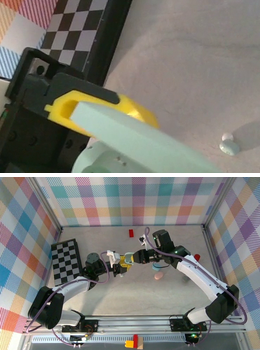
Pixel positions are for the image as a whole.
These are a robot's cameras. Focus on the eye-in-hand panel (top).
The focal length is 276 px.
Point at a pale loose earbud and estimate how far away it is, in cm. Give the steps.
Position in the image: (229, 147)
Edges: (222, 135), (234, 155)
Apparent size = √((234 - 222)² + (155 - 135)²) = 23 px
Real size ≈ 2.8 cm
Distance from the camera = focal length × real size / apparent size = 276 × 2.8 / 23 = 33.6 cm
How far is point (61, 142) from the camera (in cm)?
18.7
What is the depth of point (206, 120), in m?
0.353
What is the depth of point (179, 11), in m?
0.427
